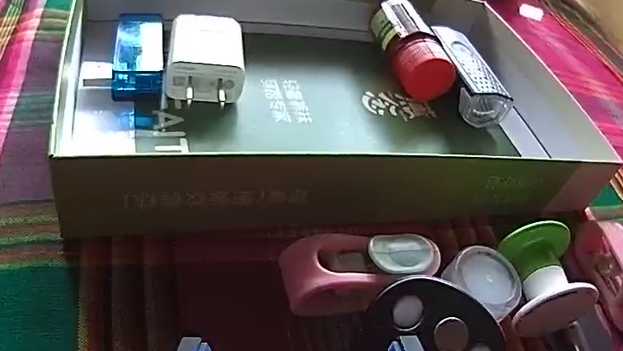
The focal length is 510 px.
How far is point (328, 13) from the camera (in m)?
0.270
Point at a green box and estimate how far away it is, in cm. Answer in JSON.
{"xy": [194, 174], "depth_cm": 14.5}
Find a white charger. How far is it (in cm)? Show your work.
Position in the image: (207, 69)
Opposite edges: (167, 56), (243, 63)
Apparent span = √((243 - 167)² + (63 - 56)²) = 76 px
Real span ≈ 3.1 cm
Distance from the camera = focal length · real span / apparent span = 510 · 3.1 / 76 = 20.8 cm
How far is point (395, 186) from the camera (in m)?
0.173
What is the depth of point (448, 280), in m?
0.160
